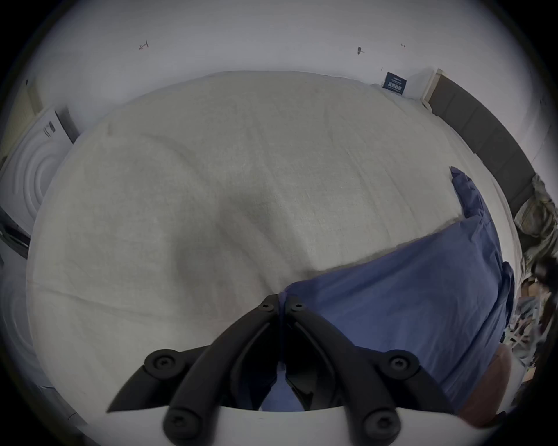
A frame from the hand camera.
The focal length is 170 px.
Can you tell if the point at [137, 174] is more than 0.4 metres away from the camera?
no
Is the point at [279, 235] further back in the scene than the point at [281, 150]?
no
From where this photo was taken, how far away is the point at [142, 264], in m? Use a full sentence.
In this image, the depth of the point at [142, 264] is roughly 0.124 metres.
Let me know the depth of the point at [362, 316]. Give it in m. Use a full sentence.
In camera coordinates, the point at [362, 316] has a depth of 0.121 metres.
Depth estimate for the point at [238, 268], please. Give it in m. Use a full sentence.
The z-distance from the camera to the point at [238, 268] is 0.132 metres.
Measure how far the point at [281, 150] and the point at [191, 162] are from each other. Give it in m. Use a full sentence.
The vector from the point at [281, 150] to the point at [191, 162] has a length of 0.116 metres.
